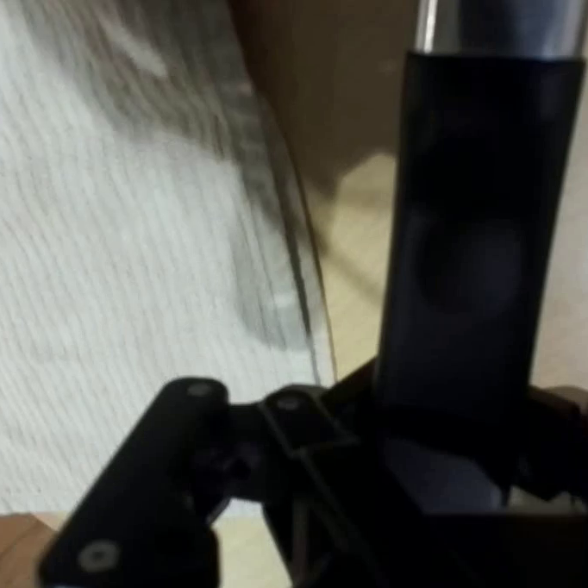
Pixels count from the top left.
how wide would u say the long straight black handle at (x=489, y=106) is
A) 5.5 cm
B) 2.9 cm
B
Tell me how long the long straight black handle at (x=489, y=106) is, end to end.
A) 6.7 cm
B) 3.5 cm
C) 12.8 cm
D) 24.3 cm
A
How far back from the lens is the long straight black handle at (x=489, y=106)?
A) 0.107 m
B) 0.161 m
A
